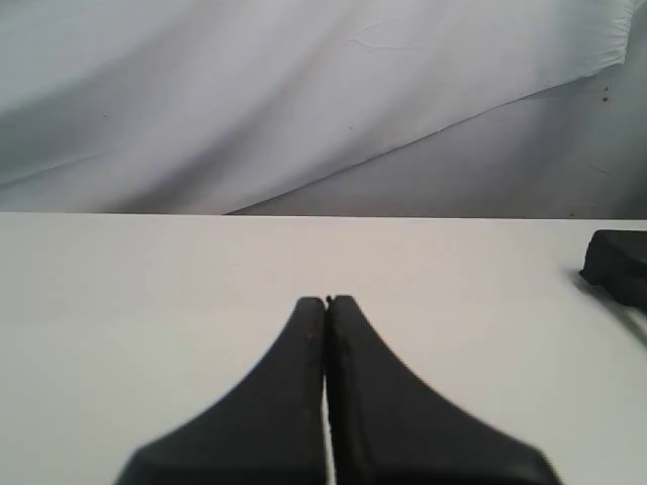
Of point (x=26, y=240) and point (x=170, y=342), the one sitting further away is point (x=26, y=240).
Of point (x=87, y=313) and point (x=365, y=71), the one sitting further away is point (x=365, y=71).
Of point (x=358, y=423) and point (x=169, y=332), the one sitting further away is point (x=169, y=332).
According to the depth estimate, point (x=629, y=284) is 48.7 cm from the camera.
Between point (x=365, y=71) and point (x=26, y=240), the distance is 60.7 cm.
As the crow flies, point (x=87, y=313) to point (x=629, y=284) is 52.3 cm.
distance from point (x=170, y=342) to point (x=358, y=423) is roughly 41.6 cm
